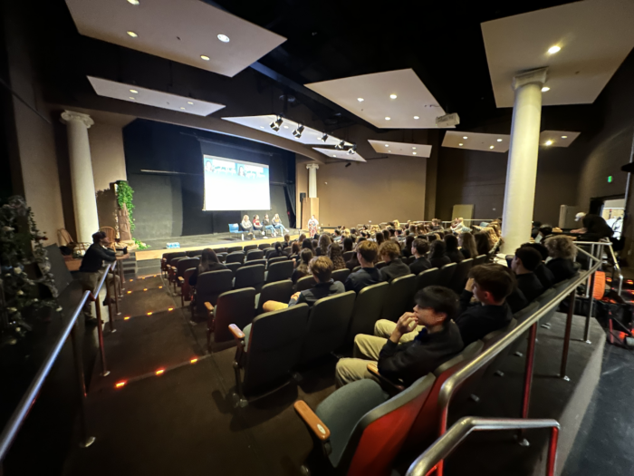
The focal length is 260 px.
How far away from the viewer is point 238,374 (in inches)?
80.7

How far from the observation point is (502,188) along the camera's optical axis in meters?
12.0

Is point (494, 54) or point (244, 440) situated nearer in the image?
point (244, 440)

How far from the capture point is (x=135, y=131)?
982cm

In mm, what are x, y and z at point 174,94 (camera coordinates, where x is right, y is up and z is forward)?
(-3479, 3490, 6383)

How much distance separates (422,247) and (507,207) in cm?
342

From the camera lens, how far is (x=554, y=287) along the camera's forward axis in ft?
7.91

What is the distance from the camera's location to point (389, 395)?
1.56m

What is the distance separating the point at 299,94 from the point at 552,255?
8.02 meters

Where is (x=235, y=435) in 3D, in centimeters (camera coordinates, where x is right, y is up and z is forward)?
(-54, -131, 173)

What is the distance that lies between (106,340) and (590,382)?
16.2 ft

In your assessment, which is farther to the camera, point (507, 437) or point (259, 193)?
point (259, 193)

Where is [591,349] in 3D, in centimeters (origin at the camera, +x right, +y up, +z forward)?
(283, -115, 270)

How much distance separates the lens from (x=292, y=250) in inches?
243

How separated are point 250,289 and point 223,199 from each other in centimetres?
981

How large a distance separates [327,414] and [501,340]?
934 mm

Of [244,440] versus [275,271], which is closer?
[244,440]

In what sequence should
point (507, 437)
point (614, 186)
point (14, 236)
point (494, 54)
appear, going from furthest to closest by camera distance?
point (614, 186), point (494, 54), point (14, 236), point (507, 437)

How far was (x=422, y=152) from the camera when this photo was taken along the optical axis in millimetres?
12125

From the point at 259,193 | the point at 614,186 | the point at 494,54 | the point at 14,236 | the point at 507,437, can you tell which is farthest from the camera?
the point at 259,193

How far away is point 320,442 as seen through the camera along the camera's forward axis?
3.91 ft

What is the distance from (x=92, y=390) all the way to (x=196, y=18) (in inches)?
196

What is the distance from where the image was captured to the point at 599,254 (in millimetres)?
4742
